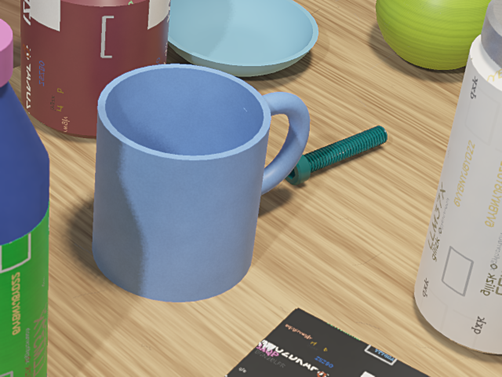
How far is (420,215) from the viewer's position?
0.624m

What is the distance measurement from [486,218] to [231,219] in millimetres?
106

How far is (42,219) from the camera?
43.8 centimetres

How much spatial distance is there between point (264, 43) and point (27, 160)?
1.080ft

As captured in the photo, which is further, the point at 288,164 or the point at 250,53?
the point at 250,53

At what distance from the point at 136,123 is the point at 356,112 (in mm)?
159

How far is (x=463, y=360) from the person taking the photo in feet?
1.789

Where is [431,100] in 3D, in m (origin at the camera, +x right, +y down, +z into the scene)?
(0.099, -0.048, 0.709)

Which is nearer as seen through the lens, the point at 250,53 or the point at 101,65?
the point at 101,65

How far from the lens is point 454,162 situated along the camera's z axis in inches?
20.20

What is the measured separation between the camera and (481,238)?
1.681ft

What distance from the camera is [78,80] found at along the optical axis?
620 millimetres

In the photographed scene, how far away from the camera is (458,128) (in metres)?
0.508

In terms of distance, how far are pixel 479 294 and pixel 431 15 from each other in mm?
215

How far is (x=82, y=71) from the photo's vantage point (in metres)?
0.616

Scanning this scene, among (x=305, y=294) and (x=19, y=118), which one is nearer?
(x=19, y=118)

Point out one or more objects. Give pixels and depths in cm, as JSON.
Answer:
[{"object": "mug", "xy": [185, 200], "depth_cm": 52.3}]

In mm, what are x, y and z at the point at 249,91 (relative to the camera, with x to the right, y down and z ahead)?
(-1, -42, 557)
